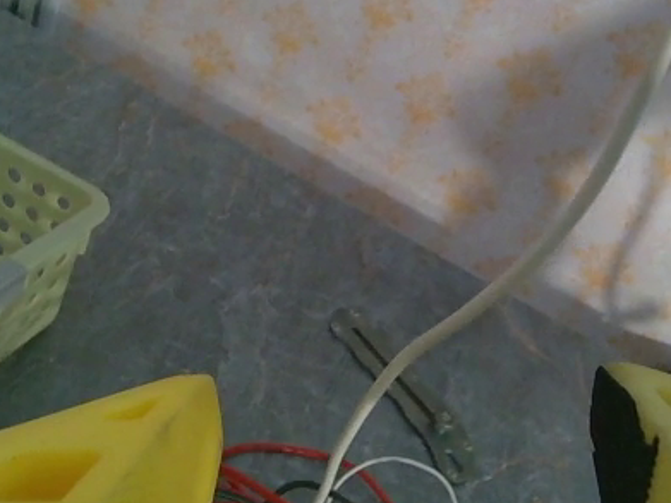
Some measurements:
How far apart are the fingertips and the thin metal strip @ <404, 393> in centimeters? Round it. Answer: 34 centimetres
